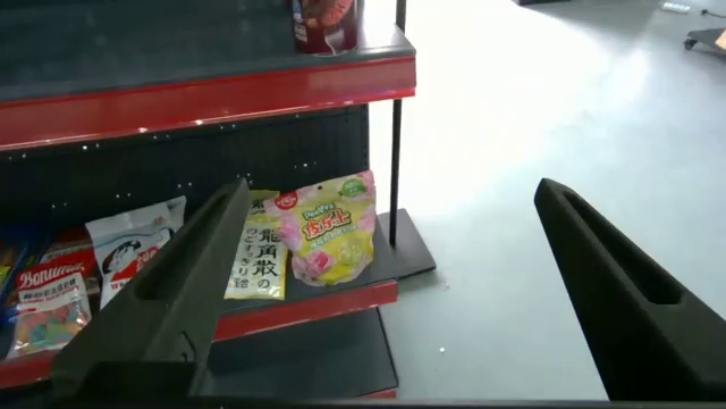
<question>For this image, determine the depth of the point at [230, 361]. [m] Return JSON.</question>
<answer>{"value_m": 0.966}</answer>
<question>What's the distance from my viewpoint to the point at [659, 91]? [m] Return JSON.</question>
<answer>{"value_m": 2.135}</answer>
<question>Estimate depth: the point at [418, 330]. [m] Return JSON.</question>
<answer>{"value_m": 1.198}</answer>
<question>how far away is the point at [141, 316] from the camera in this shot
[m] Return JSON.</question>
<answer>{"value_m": 0.073}</answer>
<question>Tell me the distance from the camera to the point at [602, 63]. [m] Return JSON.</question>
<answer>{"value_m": 2.314}</answer>
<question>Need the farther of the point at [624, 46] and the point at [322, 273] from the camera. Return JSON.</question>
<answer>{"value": "point at [624, 46]"}</answer>
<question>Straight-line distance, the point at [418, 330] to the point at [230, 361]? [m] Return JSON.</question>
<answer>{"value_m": 0.566}</answer>
